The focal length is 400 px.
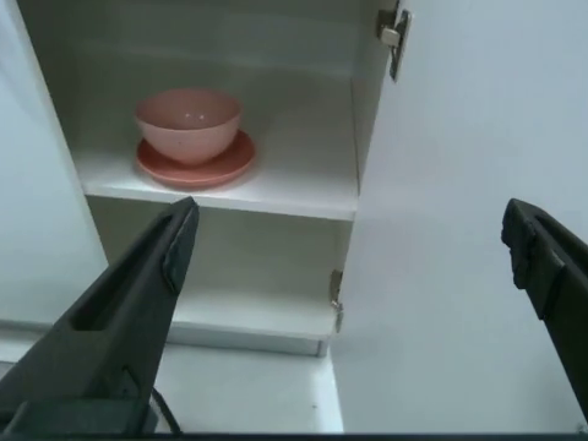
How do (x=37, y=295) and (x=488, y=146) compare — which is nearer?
(x=488, y=146)

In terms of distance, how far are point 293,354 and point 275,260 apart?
0.623ft

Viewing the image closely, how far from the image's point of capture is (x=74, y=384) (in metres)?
0.066

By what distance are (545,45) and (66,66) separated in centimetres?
82.6

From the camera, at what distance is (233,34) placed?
0.834 m

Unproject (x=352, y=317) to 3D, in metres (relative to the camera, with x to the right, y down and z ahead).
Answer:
(0.088, 0.147, 0.590)

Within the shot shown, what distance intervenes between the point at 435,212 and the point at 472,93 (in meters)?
0.093

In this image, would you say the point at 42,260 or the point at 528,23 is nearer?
the point at 528,23

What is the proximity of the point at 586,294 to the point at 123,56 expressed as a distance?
889 mm

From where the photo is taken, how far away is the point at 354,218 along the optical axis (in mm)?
535

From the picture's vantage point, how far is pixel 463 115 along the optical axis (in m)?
0.248

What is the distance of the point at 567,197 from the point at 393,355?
0.923 ft

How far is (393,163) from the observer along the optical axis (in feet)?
1.258

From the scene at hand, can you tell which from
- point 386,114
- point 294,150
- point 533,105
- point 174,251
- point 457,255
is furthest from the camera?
point 294,150

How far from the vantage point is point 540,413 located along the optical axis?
7.27 inches

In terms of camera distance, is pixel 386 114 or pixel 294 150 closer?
pixel 386 114

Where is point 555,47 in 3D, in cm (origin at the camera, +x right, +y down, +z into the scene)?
(11.5, -7.7, 16.7)

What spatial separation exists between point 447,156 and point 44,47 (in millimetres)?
857

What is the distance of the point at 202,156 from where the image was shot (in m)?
0.550

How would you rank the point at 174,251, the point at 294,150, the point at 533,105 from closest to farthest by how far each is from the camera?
the point at 174,251 < the point at 533,105 < the point at 294,150

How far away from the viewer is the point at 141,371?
0.284 ft

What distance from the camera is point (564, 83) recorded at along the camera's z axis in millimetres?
163

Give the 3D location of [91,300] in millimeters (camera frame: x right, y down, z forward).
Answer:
(-42, 17, 87)
